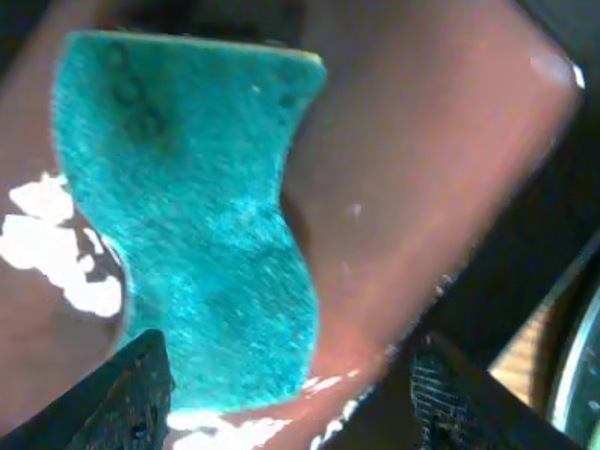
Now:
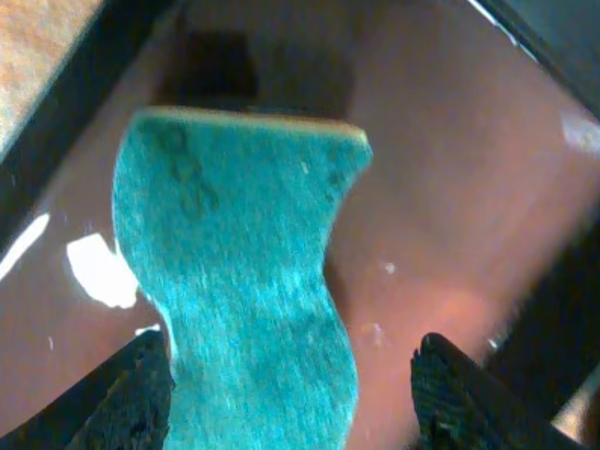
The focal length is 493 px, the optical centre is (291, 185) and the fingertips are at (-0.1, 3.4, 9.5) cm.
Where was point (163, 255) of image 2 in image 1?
[111, 185]
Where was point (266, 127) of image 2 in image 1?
[214, 47]
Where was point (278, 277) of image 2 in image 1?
[232, 204]
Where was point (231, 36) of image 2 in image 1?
out of view
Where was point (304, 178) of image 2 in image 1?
[256, 101]
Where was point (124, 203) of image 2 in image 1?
[65, 129]
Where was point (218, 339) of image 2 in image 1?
[173, 270]
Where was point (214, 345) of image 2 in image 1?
[169, 277]
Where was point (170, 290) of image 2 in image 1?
[120, 222]
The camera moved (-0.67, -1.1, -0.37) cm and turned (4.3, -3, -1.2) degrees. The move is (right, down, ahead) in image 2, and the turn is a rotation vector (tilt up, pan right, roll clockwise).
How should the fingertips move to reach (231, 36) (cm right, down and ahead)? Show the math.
Match in image 1: out of view, so can't triangulate
Depth by eye ≈ 15.6 cm
Right of the camera = (x - centre x) · depth / focal length = (231 - 291) · 15.6 / 493 = -1.9 cm
Down from the camera = (y - centre y) · depth / focal length = (36 - 185) · 15.6 / 493 = -4.7 cm
Offset = (right, down, depth) - fingertips = (-1.9, -4.7, 15.6) - (-0.1, 3.4, 9.5) = (-1.8, -8.1, 6.1) cm
Between the fingers? no
